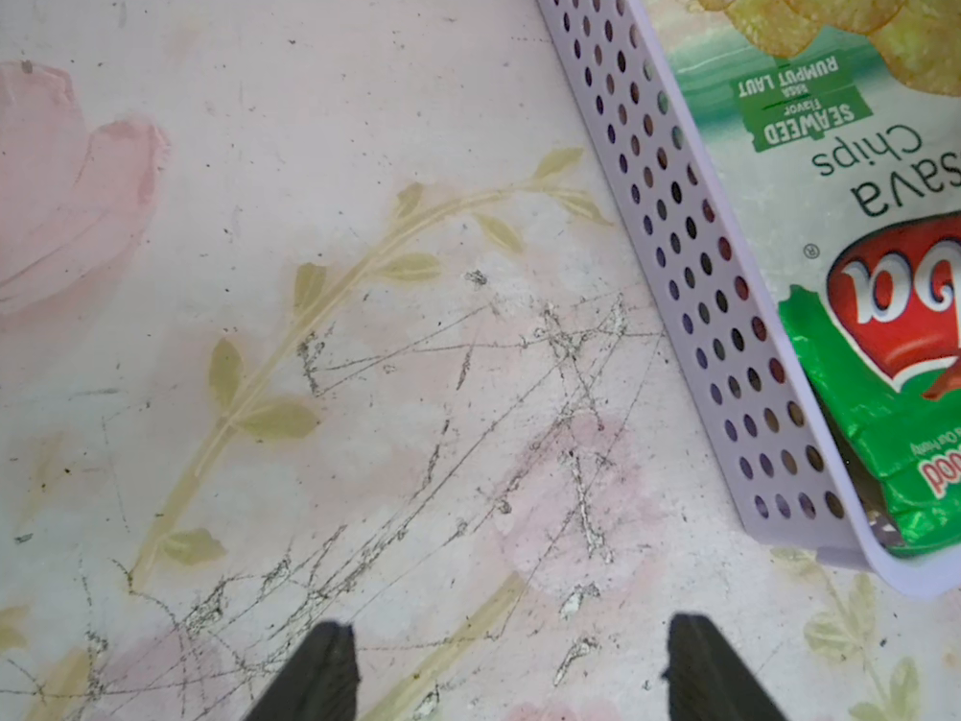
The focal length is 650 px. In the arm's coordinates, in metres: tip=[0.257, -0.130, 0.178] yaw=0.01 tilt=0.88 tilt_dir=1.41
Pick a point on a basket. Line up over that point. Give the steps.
Basket: pixel (610, 57)
Going straight down, the gripper lands at: (430, 606)
Gap right in the image ≈ 0.065 m
Gap up in the image ≈ 0.203 m
Image right, in the arm's axes = (cos(yaw), sin(yaw)) = (cos(0.01), sin(0.01)) = (1.000, 0.010)
Image up, in the arm's axes = (-sin(yaw), cos(yaw)) = (-0.010, 1.000)
Move = gap right × image right + gap up × image up = 0.065 × (1.000, 0.010) + 0.203 × (-0.010, 1.000) = (0.063, 0.204) m
Goal = tip + move = (0.257, -0.130) + (0.063, 0.204) = (0.320, 0.074) m
Distance to move = √(0.063² + 0.204²) = 0.214 m
Lined up before moving (within 0.02 m)? 0.214 ≥ 0.02, so no
